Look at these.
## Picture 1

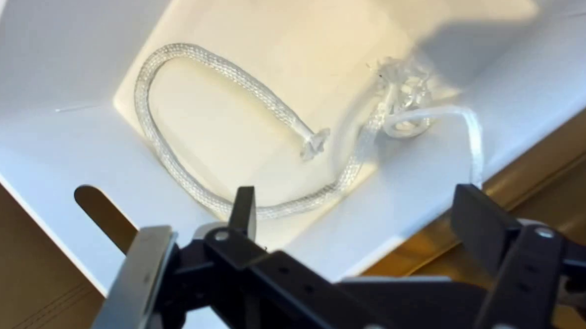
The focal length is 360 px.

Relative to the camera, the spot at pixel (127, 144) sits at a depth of 0.400 meters.
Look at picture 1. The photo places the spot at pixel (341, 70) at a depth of 0.337 meters.
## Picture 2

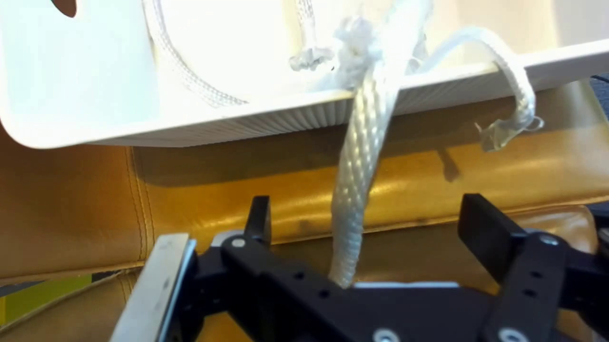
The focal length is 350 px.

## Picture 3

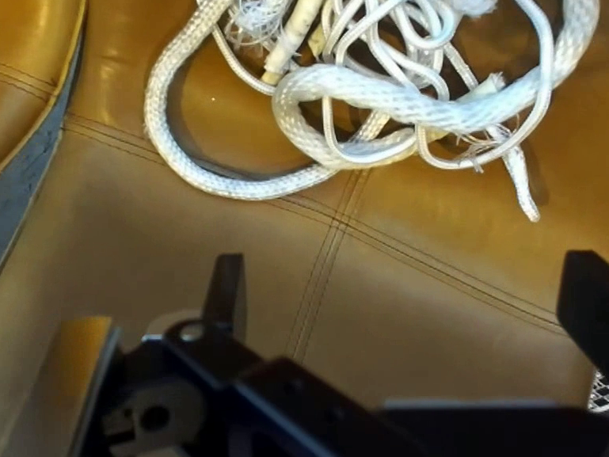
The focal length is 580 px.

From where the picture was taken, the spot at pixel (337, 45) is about 0.348 meters away.
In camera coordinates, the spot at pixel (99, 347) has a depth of 0.109 meters.
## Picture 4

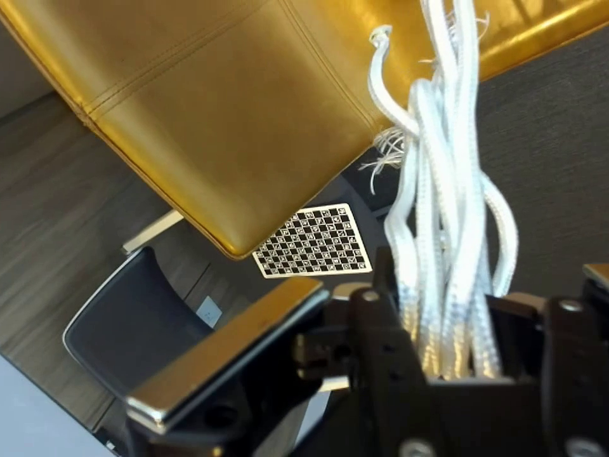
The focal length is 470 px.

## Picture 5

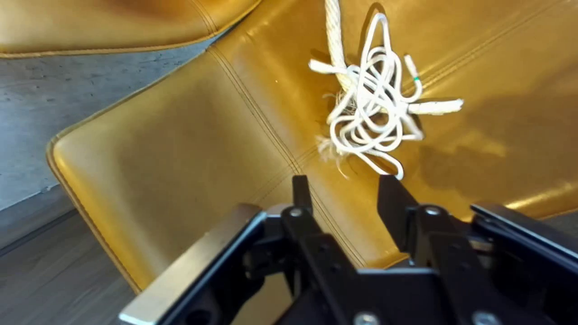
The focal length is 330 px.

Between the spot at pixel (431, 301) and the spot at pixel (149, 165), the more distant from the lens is the spot at pixel (149, 165).
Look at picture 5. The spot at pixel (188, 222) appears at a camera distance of 0.373 meters.
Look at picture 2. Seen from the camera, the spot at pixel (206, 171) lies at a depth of 0.326 meters.
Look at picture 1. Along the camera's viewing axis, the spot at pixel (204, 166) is 0.410 meters out.
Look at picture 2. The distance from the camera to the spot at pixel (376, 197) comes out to 0.309 meters.
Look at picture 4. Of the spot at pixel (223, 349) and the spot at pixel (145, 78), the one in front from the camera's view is the spot at pixel (223, 349).
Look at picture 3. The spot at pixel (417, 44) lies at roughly 0.318 meters from the camera.
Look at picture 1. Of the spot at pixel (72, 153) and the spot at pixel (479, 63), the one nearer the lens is the spot at pixel (479, 63).
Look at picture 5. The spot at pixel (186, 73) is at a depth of 0.436 meters.
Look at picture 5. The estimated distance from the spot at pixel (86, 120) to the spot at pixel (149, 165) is 0.074 meters.
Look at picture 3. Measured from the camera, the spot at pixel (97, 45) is 0.391 meters away.
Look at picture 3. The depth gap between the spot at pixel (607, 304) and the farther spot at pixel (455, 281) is 0.290 meters.
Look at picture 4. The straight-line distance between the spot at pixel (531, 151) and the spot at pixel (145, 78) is 1.283 meters.
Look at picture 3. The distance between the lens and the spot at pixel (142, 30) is 0.380 meters.
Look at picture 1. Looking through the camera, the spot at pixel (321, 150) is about 0.360 meters away.
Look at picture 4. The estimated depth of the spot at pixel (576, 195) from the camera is 1.414 meters.
